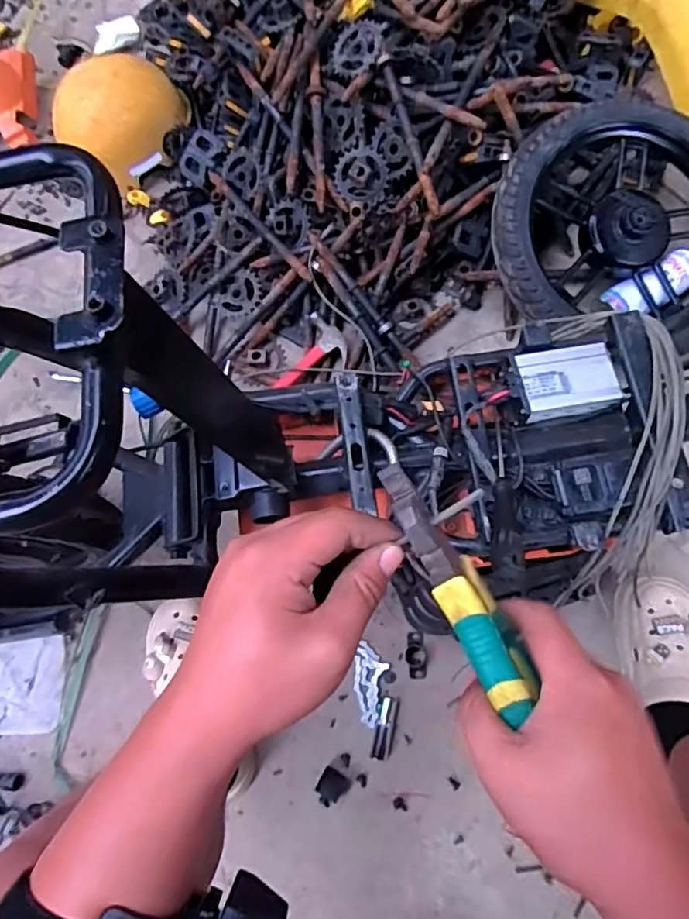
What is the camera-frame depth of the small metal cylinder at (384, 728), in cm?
77.4
